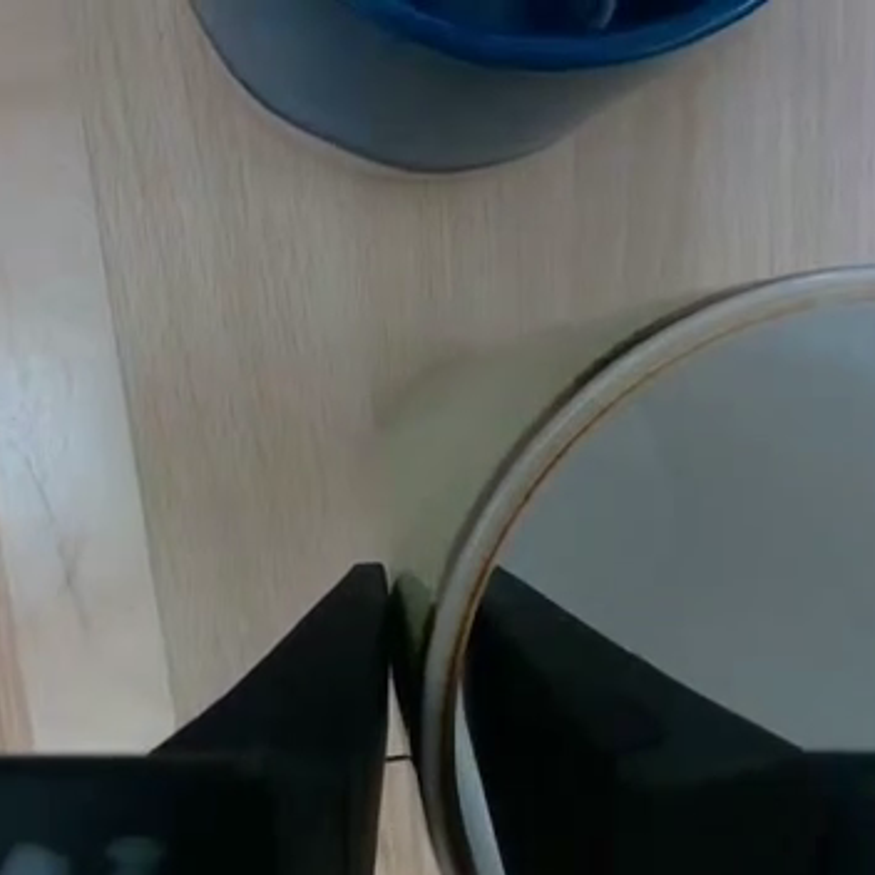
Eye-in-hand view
fingers to the navy mug forward along the approach axis: 1.6 in
gripper line to the navy mug, vertical (wrist cam): 2.6 in up
